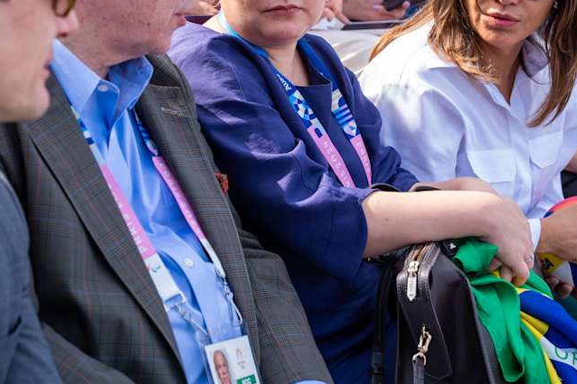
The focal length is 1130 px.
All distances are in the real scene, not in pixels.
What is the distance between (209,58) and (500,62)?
3.82ft

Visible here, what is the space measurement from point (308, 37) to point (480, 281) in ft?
2.87

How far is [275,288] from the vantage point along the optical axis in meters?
2.43

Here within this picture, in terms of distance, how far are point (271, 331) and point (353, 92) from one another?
916 mm

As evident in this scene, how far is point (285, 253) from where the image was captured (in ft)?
8.87

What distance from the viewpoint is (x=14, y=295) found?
165 cm

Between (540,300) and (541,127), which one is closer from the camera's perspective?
(540,300)

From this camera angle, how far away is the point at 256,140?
102 inches

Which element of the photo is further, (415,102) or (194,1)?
(415,102)

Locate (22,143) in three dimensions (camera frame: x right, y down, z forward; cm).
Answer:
(-46, -8, 196)

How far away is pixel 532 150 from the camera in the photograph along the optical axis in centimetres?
355

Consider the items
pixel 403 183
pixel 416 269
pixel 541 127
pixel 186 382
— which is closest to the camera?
pixel 186 382

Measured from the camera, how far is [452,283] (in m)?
2.51

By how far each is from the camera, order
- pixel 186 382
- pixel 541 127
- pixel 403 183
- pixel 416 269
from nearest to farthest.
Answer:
pixel 186 382 → pixel 416 269 → pixel 403 183 → pixel 541 127

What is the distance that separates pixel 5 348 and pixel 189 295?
2.05 feet

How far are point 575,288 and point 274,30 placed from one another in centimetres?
127

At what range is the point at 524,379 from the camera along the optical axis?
2.50 meters

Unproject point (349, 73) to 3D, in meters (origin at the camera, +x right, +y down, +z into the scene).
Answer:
(0.16, -0.32, 3.06)

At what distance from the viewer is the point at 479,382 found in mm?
2449

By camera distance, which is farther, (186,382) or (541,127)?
(541,127)

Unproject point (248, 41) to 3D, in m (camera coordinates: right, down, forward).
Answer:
(-0.10, -0.38, 2.81)

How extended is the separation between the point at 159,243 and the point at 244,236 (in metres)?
0.32

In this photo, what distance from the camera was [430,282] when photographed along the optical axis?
2.50 metres
